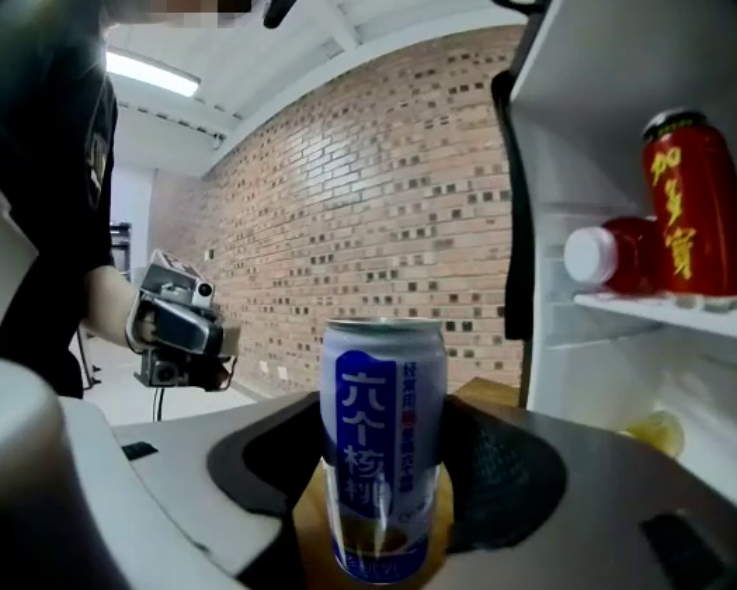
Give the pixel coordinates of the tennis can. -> no tennis can in this image
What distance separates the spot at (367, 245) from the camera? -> around 1096 millimeters
